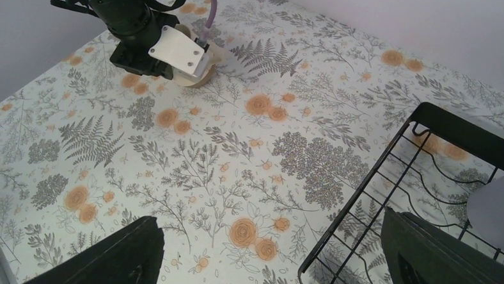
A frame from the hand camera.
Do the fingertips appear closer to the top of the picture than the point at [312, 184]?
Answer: no
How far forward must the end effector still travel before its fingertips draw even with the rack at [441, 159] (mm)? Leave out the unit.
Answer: 282
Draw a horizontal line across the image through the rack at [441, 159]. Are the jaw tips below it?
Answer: yes
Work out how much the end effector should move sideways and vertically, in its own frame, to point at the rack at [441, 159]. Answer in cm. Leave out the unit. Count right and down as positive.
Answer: [24.1, 13.7]
